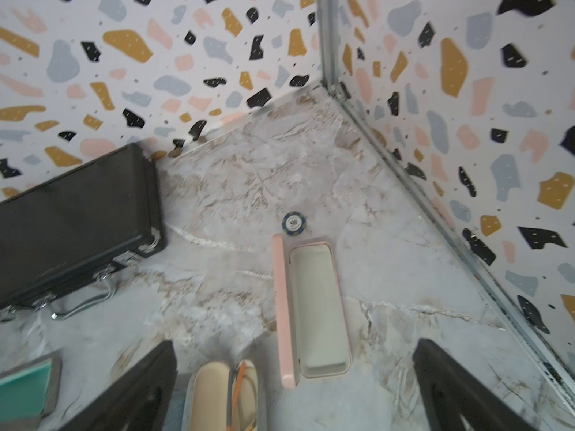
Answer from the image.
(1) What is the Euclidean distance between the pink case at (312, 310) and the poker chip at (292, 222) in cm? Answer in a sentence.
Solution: The distance of the pink case at (312, 310) from the poker chip at (292, 222) is about 13.3 cm.
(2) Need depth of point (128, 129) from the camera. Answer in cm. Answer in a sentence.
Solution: Relative to the camera, point (128, 129) sits at a depth of 48.8 cm.
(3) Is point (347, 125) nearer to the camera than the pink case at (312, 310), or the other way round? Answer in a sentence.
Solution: Between the pink case at (312, 310) and point (347, 125), the one closer to the camera is the pink case at (312, 310).
